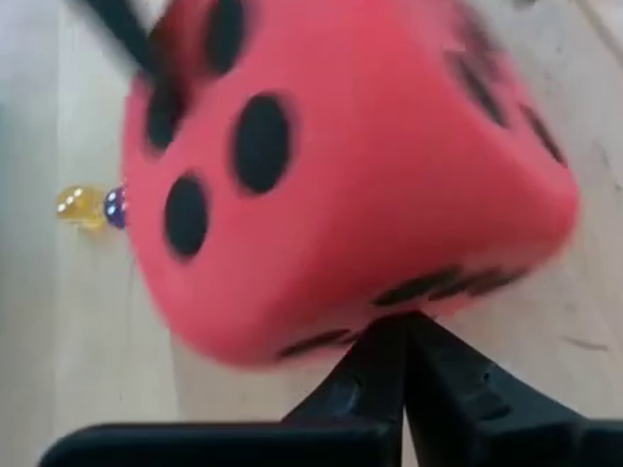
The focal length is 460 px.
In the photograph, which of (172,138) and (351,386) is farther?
(172,138)

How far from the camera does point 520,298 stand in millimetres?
145

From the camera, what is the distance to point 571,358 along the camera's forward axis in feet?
0.438

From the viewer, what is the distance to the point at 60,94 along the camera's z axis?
257 millimetres

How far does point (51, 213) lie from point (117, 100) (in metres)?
0.065

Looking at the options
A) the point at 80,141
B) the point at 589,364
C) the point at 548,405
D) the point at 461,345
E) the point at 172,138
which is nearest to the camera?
the point at 548,405

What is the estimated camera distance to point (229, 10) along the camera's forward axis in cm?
9.9

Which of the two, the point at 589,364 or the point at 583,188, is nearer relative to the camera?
the point at 589,364

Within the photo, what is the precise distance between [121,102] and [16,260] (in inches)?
3.50

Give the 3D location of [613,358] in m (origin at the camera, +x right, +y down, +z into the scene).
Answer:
(0.092, 0.038, 0.130)

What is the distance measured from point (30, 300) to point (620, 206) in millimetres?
235

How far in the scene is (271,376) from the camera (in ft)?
0.525

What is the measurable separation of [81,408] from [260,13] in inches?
6.20

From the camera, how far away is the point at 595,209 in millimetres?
149

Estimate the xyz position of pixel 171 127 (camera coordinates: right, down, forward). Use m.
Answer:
(-0.032, -0.025, 0.111)

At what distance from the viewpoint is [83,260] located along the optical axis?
0.676ft

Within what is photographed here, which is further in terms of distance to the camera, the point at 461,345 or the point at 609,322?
the point at 609,322

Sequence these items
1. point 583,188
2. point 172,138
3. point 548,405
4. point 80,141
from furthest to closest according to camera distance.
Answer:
1. point 80,141
2. point 583,188
3. point 172,138
4. point 548,405

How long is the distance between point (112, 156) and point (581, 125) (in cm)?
20.3

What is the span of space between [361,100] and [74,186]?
7.21 inches

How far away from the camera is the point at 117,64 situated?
0.254 meters

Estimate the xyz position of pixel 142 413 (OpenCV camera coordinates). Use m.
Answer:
(-0.060, 0.065, 0.169)

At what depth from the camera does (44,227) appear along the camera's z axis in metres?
0.221
